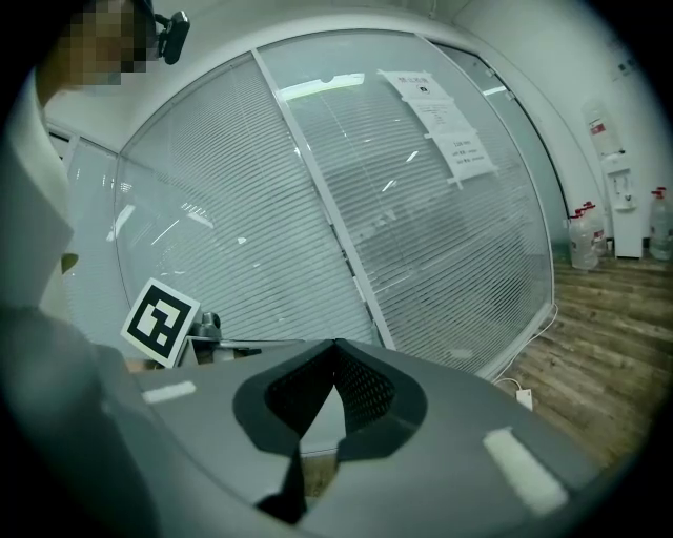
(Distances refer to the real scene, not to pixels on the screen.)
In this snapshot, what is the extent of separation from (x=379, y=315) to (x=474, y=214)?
588 millimetres

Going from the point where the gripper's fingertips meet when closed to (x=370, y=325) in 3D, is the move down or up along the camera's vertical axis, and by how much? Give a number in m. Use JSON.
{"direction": "down", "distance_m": 0.179}

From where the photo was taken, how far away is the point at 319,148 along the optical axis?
0.512 meters

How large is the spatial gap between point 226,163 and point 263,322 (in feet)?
2.150

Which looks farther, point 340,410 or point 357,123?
point 340,410

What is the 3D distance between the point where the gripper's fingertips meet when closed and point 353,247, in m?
0.421

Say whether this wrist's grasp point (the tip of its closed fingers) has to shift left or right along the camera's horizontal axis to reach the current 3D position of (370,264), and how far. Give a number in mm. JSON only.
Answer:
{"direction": "right", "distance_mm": 127}

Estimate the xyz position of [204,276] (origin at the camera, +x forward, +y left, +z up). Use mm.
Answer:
(528, 526, -54)

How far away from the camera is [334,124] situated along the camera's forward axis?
0.506 m

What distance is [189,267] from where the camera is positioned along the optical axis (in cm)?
52.2

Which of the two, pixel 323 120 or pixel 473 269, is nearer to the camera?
pixel 323 120

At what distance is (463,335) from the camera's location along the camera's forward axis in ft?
1.876

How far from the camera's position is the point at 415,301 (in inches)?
21.89

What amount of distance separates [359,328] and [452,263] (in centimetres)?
45.0

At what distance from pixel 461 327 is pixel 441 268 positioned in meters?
0.303

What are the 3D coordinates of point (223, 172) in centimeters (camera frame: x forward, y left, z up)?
(51.1, 45.6, 36.7)

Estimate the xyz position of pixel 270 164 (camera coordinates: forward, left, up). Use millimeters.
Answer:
(520, 248, 376)

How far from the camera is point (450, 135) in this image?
49.7 cm

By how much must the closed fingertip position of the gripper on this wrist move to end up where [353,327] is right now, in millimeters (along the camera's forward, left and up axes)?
(457, -73, -185)

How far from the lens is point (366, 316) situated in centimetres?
56.3

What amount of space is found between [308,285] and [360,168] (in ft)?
1.509

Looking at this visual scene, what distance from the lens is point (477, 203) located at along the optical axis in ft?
1.737

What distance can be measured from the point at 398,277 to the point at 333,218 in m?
0.309

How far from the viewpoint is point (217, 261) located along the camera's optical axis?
20.78 inches
